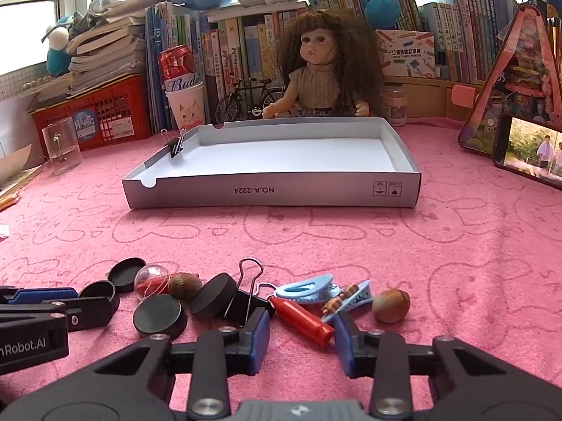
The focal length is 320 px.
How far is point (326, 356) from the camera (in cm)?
16.0
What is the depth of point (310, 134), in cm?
47.0
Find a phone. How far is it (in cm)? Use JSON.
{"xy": [548, 157], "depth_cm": 31.8}
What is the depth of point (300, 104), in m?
0.534
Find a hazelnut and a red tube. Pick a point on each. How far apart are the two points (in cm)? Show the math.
Hazelnut: at (392, 305), depth ~ 17.0 cm
Red tube: at (303, 320), depth ~ 16.8 cm
Offset in the image plane ~ 5.0 cm
Depth offset = 17.0 - 16.8 = 0.2 cm
Straight-line distance = sqrt(offset in the image plane**2 + depth offset**2) = sqrt(5.0**2 + 0.2**2) = 5.0 cm
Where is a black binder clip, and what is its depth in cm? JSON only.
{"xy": [246, 303], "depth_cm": 17.6}
